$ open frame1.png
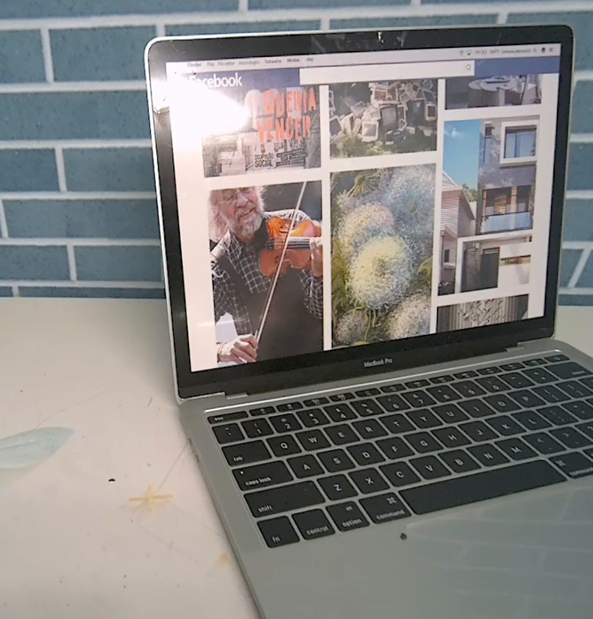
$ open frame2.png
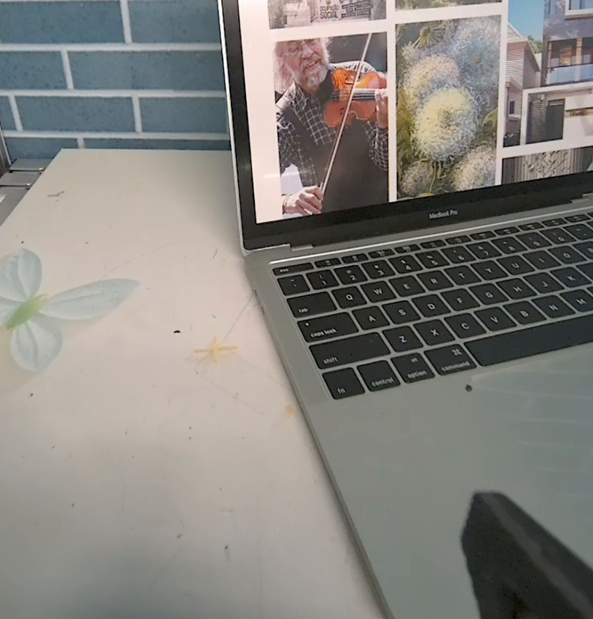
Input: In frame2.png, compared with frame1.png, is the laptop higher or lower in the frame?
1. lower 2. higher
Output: 2
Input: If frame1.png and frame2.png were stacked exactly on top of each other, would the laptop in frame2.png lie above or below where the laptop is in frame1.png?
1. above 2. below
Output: 1
